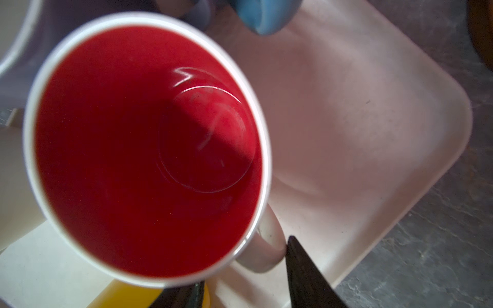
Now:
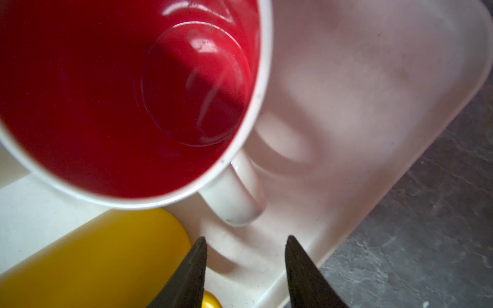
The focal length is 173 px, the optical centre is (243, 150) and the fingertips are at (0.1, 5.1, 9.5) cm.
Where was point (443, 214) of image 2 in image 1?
[431, 263]
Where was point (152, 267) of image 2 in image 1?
out of view
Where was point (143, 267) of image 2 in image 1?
out of view
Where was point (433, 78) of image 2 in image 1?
[418, 141]
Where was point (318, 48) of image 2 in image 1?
[312, 111]
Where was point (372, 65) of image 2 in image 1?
[362, 128]
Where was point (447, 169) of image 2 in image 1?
[433, 222]
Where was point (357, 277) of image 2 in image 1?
out of view
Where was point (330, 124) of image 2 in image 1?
[323, 178]
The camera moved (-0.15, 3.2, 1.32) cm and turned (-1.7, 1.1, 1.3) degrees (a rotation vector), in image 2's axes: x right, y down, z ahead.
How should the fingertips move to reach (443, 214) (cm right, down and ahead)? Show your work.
In image 1: (431, 263)
Lens distortion: small, but non-square pixels can throw off triangulation
Depth ~ 13.1 cm
Right of the camera ~ 15.2 cm
Down from the camera ~ 4.5 cm
From the fingertips = (right, down, depth) - fingertips = (15.2, 4.5, 13.1) - (0.1, 5.1, 9.5) = (15.1, -0.6, 3.6) cm
If I closed now, would that point be between the fingertips? no
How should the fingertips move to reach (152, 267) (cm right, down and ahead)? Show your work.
In image 1: out of view, so can't triangulate
Depth ~ 8.9 cm
Right of the camera ~ -4.7 cm
Down from the camera ~ 5.6 cm
From the fingertips = (right, down, depth) - fingertips = (-4.7, 5.6, 8.9) - (0.1, 5.1, 9.5) = (-4.8, 0.5, -0.6) cm
If I closed now, would that point be between the fingertips? maybe
